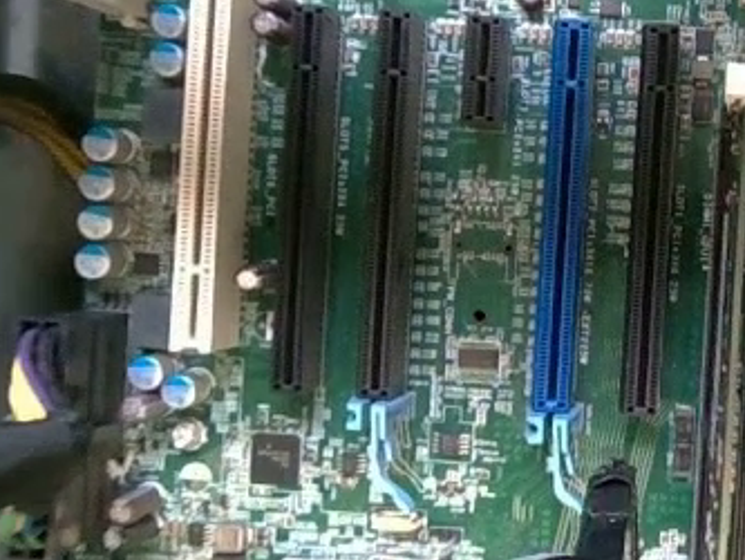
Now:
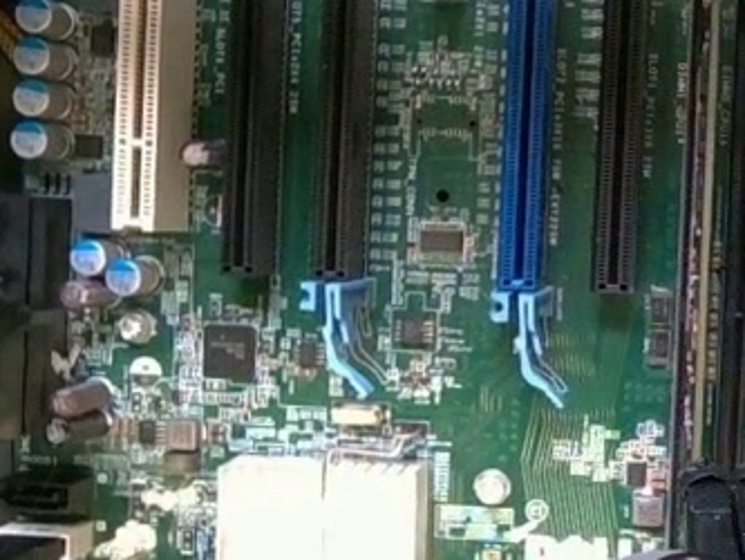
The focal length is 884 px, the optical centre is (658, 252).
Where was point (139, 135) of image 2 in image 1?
[198, 262]
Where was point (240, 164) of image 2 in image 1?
[291, 289]
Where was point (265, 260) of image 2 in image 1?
[312, 378]
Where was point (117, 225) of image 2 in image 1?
[175, 346]
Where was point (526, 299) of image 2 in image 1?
[560, 422]
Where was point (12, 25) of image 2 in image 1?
[80, 155]
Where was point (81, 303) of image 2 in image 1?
[139, 417]
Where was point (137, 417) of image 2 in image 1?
[187, 520]
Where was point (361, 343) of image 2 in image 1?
[401, 455]
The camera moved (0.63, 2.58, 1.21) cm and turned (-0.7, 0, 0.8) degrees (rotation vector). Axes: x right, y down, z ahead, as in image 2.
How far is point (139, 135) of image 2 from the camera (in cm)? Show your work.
In image 1: (198, 262)
Lens distortion: small
Corrected for the turn = (198, 262) rotated by (0.7, 0, -0.8) degrees = (198, 258)
Shift in y = 258 - 135 = 123 px
Pixels from centre = 258 - 252 = 6 px
Depth = (focal length * move down - pixels from centre * move ahead) / shift = (884 * 2.58 - 6 * 1.21) / 123 = (2280.72 - 7.26) / 123 = 2273.46 / 123 = 18.5 cm
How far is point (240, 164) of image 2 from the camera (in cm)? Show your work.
In image 1: (291, 289)
Lens distortion: small
Corrected for the turn = (291, 289) rotated by (0.7, 0, -0.8) degrees = (292, 283)
Shift in y = 283 - 164 = 119 px
Pixels from centre = 283 - 252 = 31 px
Depth = (focal length * move down - pixels from centre * move ahead) / shift = (884 * 2.58 - 31 * 1.21) / 119 = (2280.72 - 37.51) / 119 = 2243.21 / 119 = 18.9 cm
